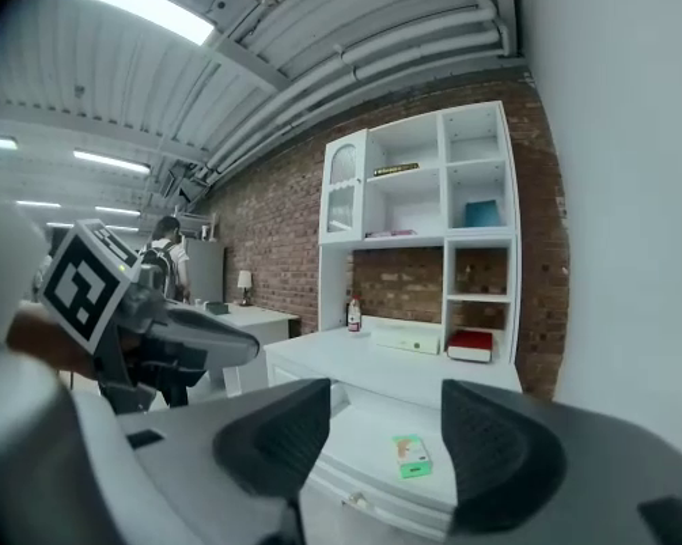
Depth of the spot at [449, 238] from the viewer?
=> About 76.1 cm from the camera.
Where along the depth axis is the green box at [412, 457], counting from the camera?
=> Roughly 36.8 cm from the viewpoint.
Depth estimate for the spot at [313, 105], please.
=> Approximately 158.6 cm.
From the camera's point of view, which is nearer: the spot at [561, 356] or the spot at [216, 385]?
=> The spot at [561, 356].
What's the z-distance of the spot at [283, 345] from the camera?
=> Somewhere near 94.8 cm.
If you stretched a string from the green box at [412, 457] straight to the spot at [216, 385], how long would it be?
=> Looks like 203.8 cm.
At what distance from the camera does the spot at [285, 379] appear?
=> Roughly 83.0 cm from the viewpoint.
